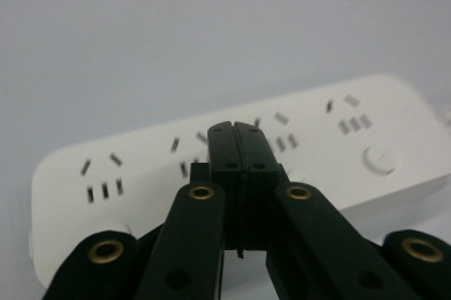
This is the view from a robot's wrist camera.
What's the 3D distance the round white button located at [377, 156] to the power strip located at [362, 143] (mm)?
10

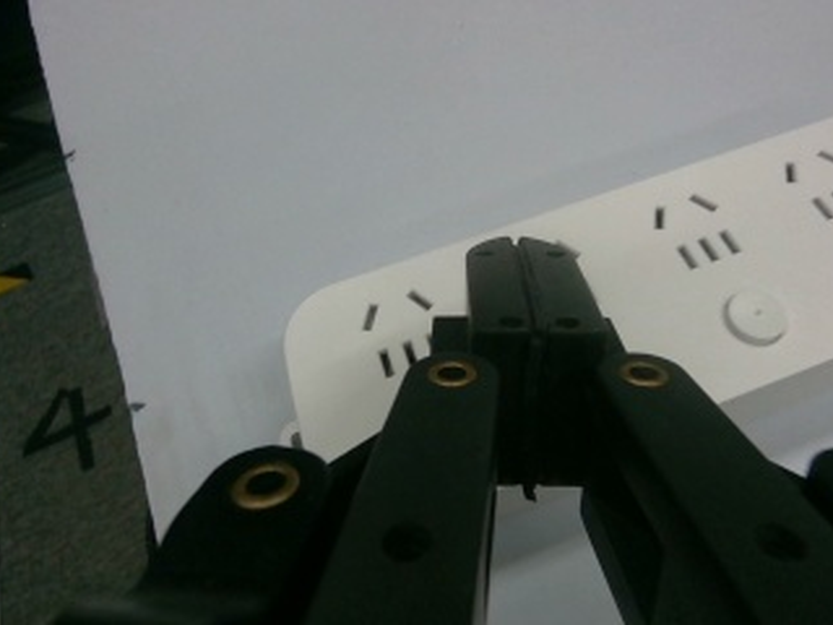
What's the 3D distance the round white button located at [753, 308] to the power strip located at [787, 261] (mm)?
19

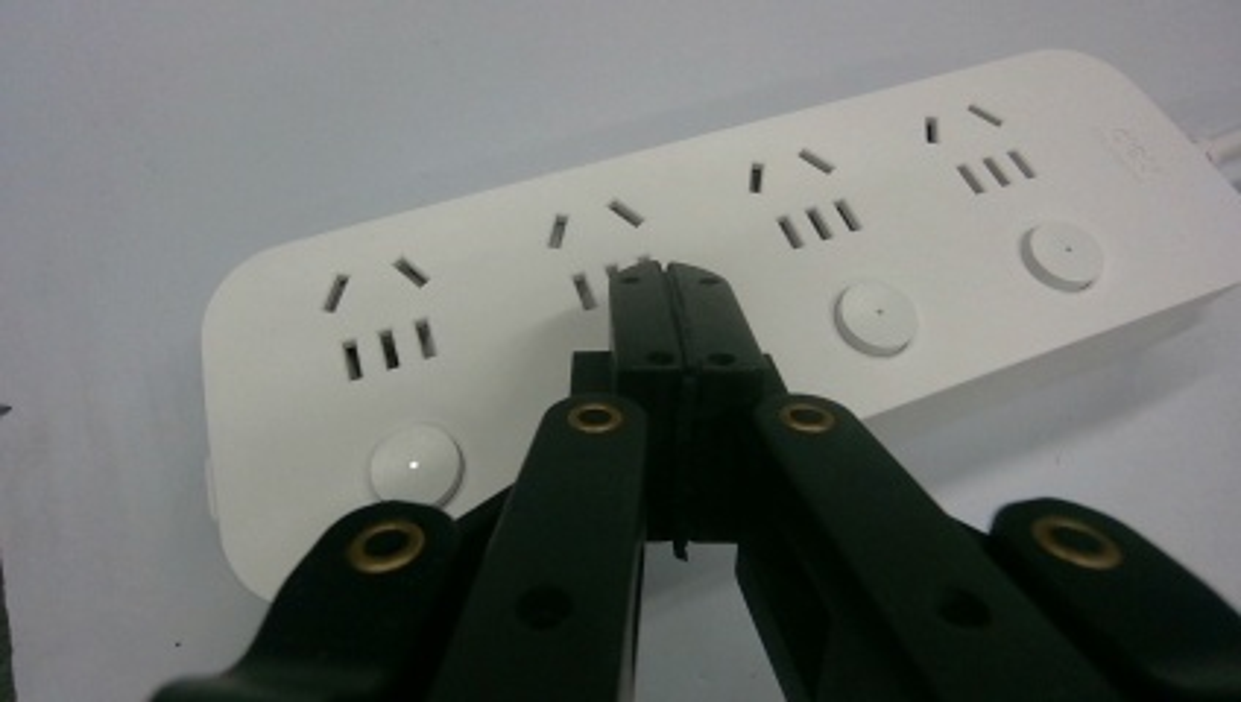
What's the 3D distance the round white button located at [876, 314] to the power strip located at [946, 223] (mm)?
29

